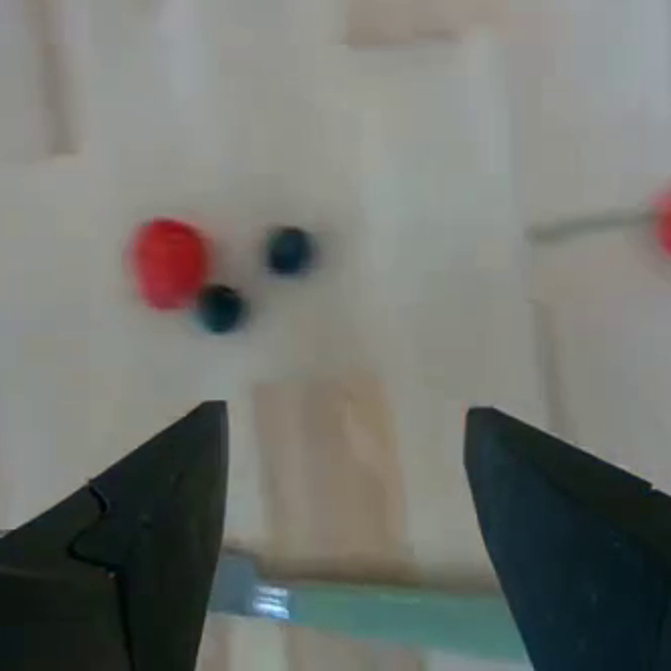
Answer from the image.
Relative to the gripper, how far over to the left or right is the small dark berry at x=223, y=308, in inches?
left by 1.2 in
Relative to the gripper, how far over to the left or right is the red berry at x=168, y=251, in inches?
left by 1.8 in
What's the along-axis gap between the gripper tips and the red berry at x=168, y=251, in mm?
88 mm
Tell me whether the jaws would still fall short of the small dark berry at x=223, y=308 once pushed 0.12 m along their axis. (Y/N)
N
